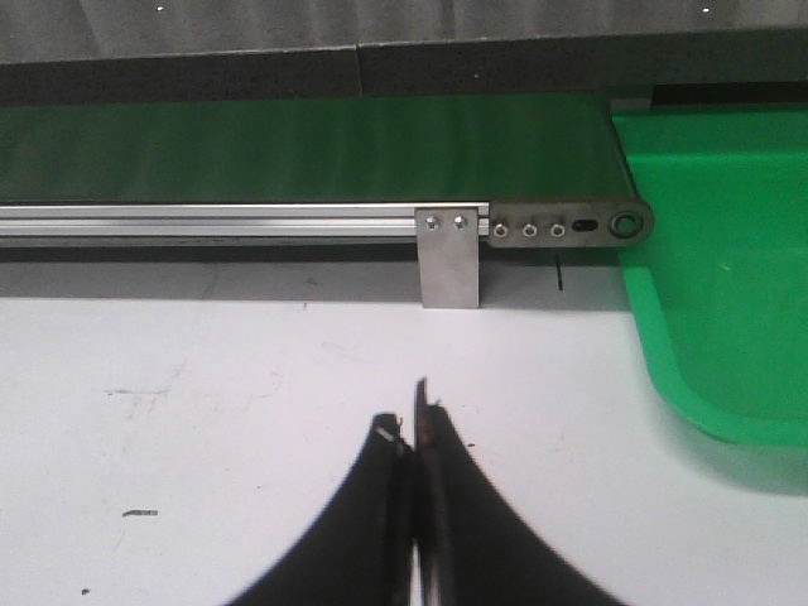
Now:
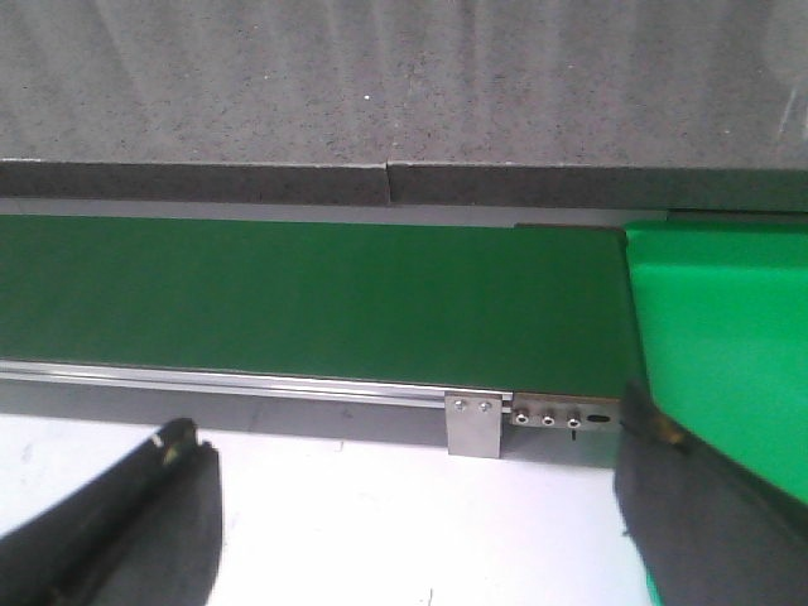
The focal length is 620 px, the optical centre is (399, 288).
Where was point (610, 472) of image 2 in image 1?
[601, 314]
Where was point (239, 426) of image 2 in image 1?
[192, 295]
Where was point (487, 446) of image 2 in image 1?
[465, 290]
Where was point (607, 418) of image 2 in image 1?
[595, 223]
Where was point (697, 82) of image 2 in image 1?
out of view
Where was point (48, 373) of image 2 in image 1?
out of view
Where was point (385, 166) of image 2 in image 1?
[356, 47]
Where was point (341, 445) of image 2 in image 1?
[304, 305]
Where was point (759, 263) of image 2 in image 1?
[749, 145]
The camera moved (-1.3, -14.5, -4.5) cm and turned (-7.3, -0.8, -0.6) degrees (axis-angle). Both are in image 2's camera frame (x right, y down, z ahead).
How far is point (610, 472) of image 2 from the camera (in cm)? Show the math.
Same point in image 1: (601, 314)
Lens distortion: small
With the camera's turn undone = (601, 314) rotated by (7.3, 0.8, 0.6) degrees = (611, 237)
Disparity in y = 237 - 472 = -235 px
Pixels from centre = 237 - 288 = -51 px
Depth = (focal length · move down - pixels from centre · move ahead) / disparity = (620 · (-14.5) - (-51) · (-4.5)) / (-235) = (-8990 - 229.5) / (-235) = -9219.5 / (-235) = 39.2 cm
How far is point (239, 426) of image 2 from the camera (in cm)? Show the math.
Same point in image 1: (192, 295)
Lens distortion: small
With the camera's turn undone = (192, 295) rotated by (7.3, 0.8, 0.6) degrees = (201, 214)
Disparity in y = 214 - 426 = -212 px
Pixels from centre = 214 - 288 = -74 px
Depth = (focal length · move down - pixels from centre · move ahead) / disparity = (620 · (-14.5) - (-74) · (-4.5)) / (-212) = (-8990 - 333) / (-212) = -9323 / (-212) = 44.0 cm
